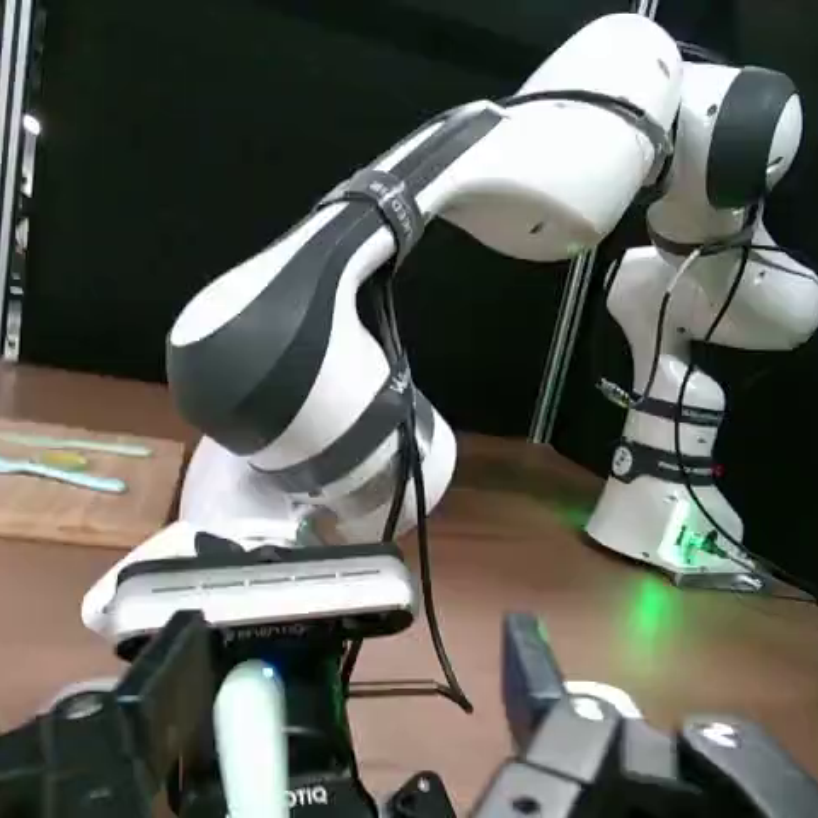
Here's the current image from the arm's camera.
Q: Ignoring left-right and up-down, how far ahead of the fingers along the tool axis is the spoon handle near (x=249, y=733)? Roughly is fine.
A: Estimated 5 cm.
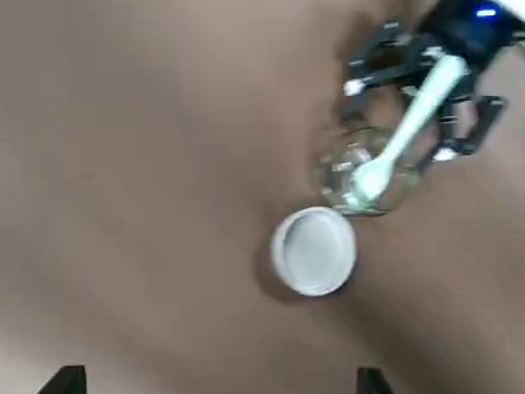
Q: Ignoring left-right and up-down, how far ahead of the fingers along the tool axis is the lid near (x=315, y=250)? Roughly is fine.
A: Estimated 29 cm.
